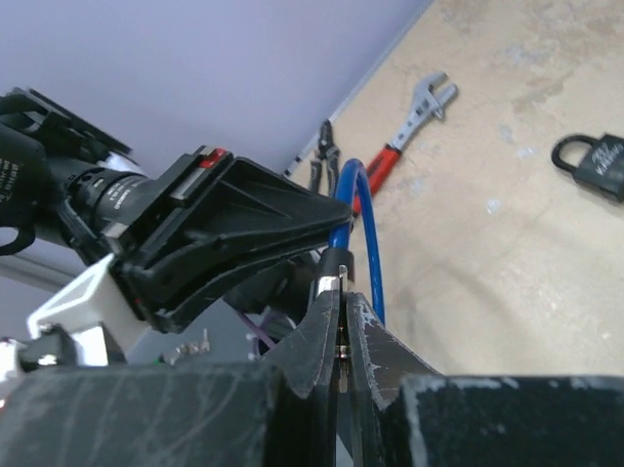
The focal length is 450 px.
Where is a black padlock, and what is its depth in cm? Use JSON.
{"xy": [618, 160], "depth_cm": 39.7}
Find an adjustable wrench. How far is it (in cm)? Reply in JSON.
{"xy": [430, 98], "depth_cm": 59.2}
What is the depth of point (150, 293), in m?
0.23
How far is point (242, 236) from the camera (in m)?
0.24
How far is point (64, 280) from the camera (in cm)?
71.0
